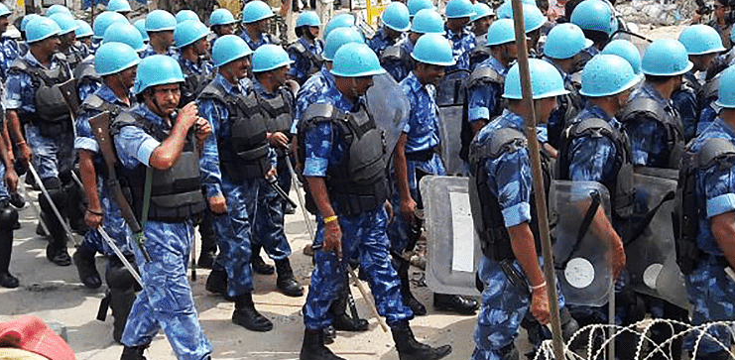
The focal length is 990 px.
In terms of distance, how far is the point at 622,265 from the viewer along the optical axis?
4.39m

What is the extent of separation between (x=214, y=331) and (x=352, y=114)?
1.77 m

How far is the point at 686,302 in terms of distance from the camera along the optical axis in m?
4.65

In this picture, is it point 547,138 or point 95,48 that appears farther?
point 95,48

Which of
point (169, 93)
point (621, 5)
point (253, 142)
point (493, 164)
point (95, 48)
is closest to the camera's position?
point (493, 164)

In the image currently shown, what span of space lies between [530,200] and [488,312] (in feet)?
1.75

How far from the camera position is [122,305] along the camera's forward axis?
19.3ft

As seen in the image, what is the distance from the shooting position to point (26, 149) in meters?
7.24

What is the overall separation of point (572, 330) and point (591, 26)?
3372 mm

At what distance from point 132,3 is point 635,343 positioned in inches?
725

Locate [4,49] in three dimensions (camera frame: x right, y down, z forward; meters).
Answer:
(-3.15, -1.14, 8.54)

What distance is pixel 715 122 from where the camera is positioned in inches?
164

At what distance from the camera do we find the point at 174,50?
7.85 meters

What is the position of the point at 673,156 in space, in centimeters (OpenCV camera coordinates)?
(151, -12, 486)

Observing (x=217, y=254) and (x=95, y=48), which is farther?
(x=95, y=48)

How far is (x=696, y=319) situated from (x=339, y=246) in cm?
185

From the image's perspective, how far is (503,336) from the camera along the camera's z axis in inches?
163

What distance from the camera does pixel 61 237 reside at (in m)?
7.54

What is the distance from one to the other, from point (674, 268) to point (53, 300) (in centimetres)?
415

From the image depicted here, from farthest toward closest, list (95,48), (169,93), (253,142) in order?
(95,48) > (253,142) > (169,93)

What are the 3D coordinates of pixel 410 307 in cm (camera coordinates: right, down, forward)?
(26, 77, 599)

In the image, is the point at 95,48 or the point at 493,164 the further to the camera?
the point at 95,48

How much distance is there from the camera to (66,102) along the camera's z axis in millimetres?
7251
